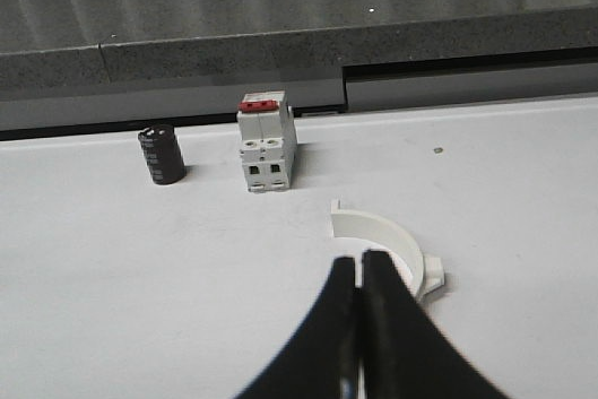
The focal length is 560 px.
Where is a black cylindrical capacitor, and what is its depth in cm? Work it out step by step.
Pixel: (159, 144)
Endpoints: (153, 125), (172, 182)
Size in pixels = √((172 - 153)² + (182 - 125)²) = 60 px
Actual size ≈ 5.2 cm
Depth = focal length · actual size / size in pixels = 560 · 5.2 / 60 = 48.5 cm
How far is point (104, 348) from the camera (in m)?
0.34
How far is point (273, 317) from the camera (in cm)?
34.7
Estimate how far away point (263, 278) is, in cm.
37.7
